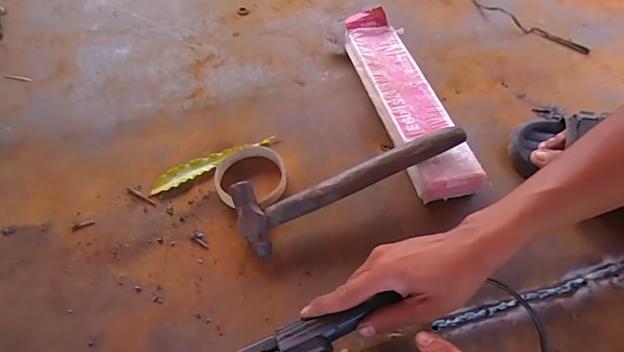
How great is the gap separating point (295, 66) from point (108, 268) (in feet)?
1.303

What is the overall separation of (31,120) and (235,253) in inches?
14.29

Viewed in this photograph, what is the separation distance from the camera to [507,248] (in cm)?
33.5

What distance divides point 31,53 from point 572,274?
2.701 ft

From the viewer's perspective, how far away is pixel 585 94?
2.027 feet

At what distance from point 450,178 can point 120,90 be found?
476 millimetres

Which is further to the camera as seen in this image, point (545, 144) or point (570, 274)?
point (545, 144)

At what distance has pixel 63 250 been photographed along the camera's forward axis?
434 millimetres

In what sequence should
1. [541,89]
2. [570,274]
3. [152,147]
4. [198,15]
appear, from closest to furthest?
[570,274] < [152,147] < [541,89] < [198,15]

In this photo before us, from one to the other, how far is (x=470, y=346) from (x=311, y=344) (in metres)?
0.175

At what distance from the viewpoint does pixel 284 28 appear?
0.687 m

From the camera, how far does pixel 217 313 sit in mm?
406

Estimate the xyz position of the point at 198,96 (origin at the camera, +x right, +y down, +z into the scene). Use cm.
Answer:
(-17.0, -11.8, 57.4)

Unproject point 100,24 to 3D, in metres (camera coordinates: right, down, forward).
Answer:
(-0.370, -0.264, 0.662)

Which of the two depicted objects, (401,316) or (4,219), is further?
(4,219)

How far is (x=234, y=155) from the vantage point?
0.507 metres

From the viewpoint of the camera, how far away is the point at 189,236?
45.4cm

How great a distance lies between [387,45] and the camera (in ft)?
2.001

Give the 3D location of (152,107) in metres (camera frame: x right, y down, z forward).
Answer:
(-0.233, -0.099, 0.556)

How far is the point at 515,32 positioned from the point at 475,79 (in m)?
0.161

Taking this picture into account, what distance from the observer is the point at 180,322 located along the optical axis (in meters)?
0.397

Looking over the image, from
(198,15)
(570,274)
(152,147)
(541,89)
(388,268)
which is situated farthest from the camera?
(198,15)

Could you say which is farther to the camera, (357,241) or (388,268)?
(357,241)
